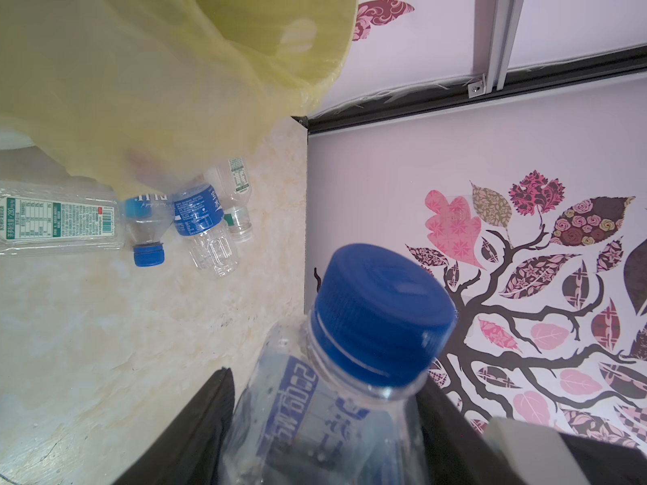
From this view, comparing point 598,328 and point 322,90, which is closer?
point 322,90

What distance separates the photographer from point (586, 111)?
20.07 inches

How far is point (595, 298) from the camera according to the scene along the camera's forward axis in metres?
0.507

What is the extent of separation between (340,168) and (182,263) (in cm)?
47.1

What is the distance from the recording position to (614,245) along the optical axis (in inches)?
19.55

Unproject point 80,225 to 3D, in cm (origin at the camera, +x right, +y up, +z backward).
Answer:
(-21.5, 1.4, -23.2)

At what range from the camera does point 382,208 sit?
0.677 m

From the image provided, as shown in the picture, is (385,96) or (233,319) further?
(385,96)

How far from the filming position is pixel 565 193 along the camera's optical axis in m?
0.525

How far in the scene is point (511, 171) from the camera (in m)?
0.562

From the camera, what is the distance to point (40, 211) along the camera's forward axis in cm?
20.8

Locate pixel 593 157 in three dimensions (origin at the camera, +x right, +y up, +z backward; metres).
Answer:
(0.497, 0.147, -0.507)

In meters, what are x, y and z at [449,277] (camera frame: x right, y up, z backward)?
(0.279, -0.072, -0.613)

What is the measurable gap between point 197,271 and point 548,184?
660 mm

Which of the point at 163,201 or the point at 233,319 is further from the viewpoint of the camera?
the point at 233,319

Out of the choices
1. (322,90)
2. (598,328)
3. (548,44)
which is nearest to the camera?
(322,90)

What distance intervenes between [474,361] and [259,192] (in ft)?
1.826

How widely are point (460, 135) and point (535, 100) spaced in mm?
140

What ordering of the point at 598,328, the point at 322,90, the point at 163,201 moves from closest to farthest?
1. the point at 322,90
2. the point at 163,201
3. the point at 598,328

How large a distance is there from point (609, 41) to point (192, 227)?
2.359ft

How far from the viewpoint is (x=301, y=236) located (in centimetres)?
68.2

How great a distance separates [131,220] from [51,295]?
9.6 cm

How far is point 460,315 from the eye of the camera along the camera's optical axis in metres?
0.603
